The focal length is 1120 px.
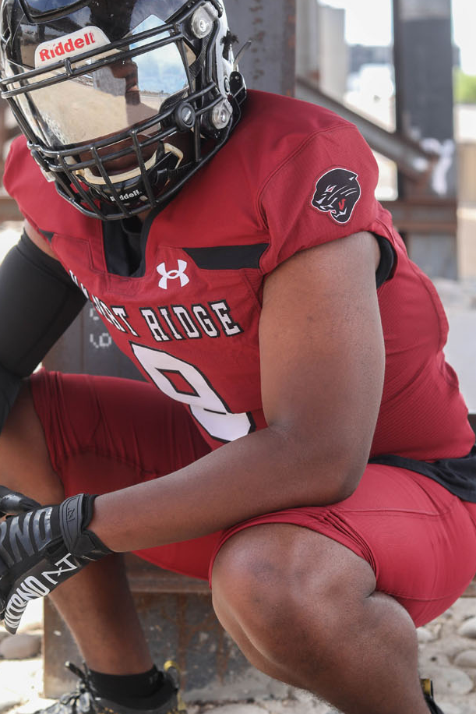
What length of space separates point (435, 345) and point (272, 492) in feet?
1.51

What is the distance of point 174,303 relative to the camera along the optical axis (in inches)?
71.4

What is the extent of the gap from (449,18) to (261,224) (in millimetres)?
6709

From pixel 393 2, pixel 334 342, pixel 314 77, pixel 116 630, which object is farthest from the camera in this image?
pixel 314 77

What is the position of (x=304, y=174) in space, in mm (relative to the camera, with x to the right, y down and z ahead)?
(99, -273, 1696)

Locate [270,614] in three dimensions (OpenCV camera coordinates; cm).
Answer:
(5, 38, 166)

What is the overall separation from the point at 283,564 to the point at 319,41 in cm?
1244

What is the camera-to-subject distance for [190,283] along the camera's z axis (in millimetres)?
1783

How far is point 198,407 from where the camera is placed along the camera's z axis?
6.64 ft

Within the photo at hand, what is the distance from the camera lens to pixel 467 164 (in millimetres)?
26633

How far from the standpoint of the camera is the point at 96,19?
5.59ft

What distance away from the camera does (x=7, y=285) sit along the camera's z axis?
215 centimetres

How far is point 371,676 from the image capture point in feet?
5.68

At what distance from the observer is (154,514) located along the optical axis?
1.68m

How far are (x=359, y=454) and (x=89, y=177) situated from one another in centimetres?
60

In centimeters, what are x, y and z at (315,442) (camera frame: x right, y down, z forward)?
(11, 13, 165)

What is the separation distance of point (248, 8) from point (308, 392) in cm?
111

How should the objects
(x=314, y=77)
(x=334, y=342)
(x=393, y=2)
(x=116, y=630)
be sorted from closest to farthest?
(x=334, y=342)
(x=116, y=630)
(x=393, y=2)
(x=314, y=77)

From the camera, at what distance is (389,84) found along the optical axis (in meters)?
42.1

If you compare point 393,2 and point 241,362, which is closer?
point 241,362

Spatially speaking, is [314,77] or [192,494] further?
[314,77]

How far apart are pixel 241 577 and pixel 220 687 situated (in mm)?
998
